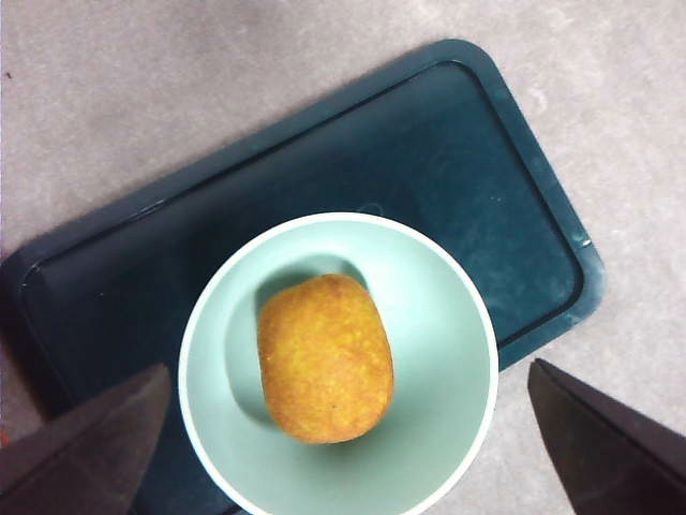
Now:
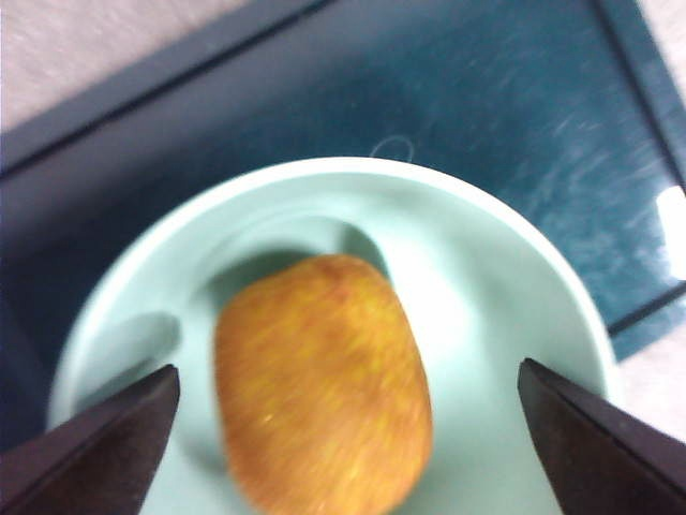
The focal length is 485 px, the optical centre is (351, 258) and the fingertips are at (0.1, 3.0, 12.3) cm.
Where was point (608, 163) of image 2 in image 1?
[511, 222]
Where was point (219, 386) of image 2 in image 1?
[261, 351]
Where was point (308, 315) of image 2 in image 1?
[318, 304]
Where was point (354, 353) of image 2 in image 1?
[345, 326]
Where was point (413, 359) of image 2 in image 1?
[381, 334]
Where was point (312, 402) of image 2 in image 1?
[320, 355]
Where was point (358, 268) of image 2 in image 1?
[347, 280]
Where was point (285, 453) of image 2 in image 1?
[303, 387]
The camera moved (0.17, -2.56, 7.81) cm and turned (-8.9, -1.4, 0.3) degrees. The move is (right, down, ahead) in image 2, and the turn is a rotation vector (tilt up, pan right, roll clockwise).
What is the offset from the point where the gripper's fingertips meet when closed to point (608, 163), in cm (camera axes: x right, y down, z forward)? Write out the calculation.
Match in image 1: (511, 222)
Lens distortion: small
Corrected for the turn = (511, 222) rotated by (8.9, 1.4, -0.3) degrees = (528, 143)
Shift in x = 528 - 608 = -80 px
Pixels from centre = 528 - 351 = 177 px
Depth = (focal length * move right - pixels from centre * move ahead) / shift = (485 * 0.17 - 177 * 7.81) / (-80) = (82.45 - 1382.37) / (-80) = -1299.92 / (-80) = 16.2 cm
Right of the camera = (x - centre x) * depth / focal length = (608 - 351) * 16.2 / 485 = 8.6 cm
Down from the camera = (y - centre y) * depth / focal length = (163 - 258) * 16.2 / 485 = -3.2 cm
Offset = (right, down, depth) - fingertips = (8.6, -3.2, 16.2) - (0.1, 3.0, 12.3) = (8.5, -6.2, 3.9) cm
Between the fingers? no
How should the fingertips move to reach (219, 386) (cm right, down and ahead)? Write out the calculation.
Match in image 1: (261, 351)
Lens distortion: small
Corrected for the turn = (261, 351) rotated by (8.9, 1.4, -0.3) degrees = (275, 275)
Shift in y = 275 - 386 = -111 px
Pixels from centre = 275 - 258 = 17 px
Depth = (focal length * move down - pixels from centre * move ahead) / shift = (485 * (-2.56) - 17 * 7.81) / (-111) = (-1241.6 - 132.77) / (-111) = -1374.37 / (-111) = 12.4 cm
Right of the camera = (x - centre x) * depth / focal length = (219 - 351) * 12.4 / 485 = -3.4 cm
Down from the camera = (y - centre y) * depth / focal length = (386 - 258) * 12.4 / 485 = 3.3 cm
Offset = (right, down, depth) - fingertips = (-3.4, 3.3, 12.4) - (0.1, 3.0, 12.3) = (-3.5, 0.3, 0.1) cm
Between the fingers? maybe
